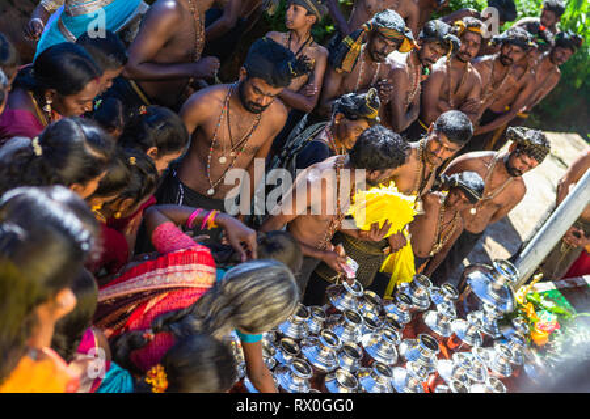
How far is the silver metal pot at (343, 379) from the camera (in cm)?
219.9
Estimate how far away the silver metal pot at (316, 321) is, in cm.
245.0
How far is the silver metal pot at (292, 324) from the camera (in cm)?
235.7
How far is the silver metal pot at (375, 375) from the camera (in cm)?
226.2
